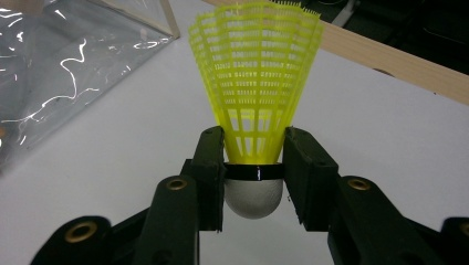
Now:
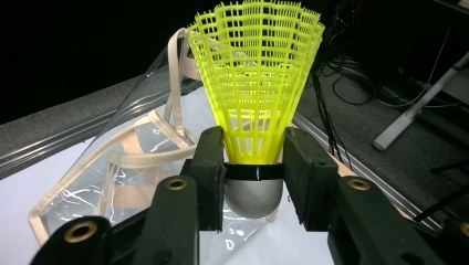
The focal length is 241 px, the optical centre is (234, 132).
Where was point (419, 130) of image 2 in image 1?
[360, 21]
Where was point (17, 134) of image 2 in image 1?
out of view
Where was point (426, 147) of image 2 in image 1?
[368, 34]
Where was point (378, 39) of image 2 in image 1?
out of view
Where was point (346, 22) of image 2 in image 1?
out of view
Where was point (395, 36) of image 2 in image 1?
out of view
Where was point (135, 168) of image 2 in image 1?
out of view
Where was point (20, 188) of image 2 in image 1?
out of view
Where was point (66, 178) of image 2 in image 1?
out of view
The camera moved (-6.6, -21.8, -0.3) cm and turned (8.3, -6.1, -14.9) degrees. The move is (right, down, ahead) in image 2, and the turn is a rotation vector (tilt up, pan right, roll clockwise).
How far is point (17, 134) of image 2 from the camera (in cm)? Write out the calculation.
Match in image 1: out of view, so can't triangulate
Estimated depth ≈ 116.1 cm
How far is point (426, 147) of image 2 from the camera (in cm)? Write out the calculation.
Match in image 1: (368, 34)
Lens distortion: small
Corrected for the turn = (368, 34) rotated by (-8.3, 6.1, 14.9) degrees = (415, 108)
Disparity in y = 108 − 147 = -39 px
Pixels from centre = 108 − 132 = -24 px
Depth = (focal length × move down − pixels from centre × move ahead) / disparity = (241 × (-21.8) − (-24) × (-0.3)) / (-39) = (-5253.8 − 7.2) / (-39) = -5261 / (-39) = 134.9 cm
